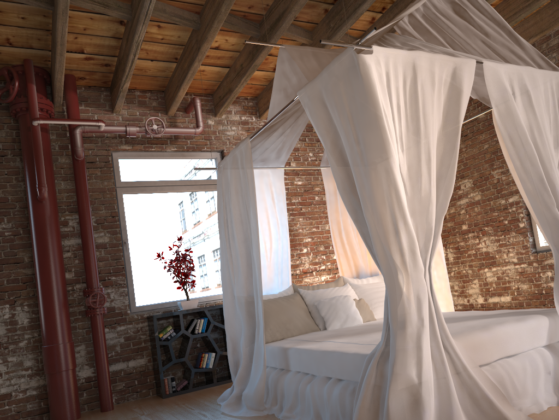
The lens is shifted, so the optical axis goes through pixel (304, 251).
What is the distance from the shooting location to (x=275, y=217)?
182 inches

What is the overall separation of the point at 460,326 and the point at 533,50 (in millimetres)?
1918

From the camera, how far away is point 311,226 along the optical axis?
631 centimetres

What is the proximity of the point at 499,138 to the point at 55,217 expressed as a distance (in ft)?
13.3

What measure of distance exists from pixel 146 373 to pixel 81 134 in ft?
8.25

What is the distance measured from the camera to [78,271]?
4.91 metres

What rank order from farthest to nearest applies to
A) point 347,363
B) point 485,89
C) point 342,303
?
point 342,303 → point 485,89 → point 347,363

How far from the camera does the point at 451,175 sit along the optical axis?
2640 millimetres

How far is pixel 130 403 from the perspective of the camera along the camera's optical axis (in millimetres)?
4865

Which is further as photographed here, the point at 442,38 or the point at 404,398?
the point at 442,38

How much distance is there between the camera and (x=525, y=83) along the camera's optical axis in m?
3.06

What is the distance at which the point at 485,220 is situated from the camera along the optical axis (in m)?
6.17

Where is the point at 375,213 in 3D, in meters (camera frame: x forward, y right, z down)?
(2.50, 0.37, -0.20)

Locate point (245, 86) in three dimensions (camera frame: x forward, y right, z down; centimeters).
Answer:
(580, -71, -199)

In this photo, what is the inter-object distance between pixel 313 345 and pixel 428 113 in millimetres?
1739

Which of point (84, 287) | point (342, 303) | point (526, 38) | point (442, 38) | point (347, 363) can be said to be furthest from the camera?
point (526, 38)

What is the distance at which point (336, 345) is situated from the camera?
127 inches

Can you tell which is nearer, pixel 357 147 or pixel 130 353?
pixel 357 147

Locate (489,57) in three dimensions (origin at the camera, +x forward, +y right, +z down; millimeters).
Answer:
(3430, 1322, -1380)

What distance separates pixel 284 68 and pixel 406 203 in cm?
173

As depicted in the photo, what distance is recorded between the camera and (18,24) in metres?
4.02

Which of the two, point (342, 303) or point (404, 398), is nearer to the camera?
point (404, 398)

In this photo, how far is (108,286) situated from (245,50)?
281 centimetres
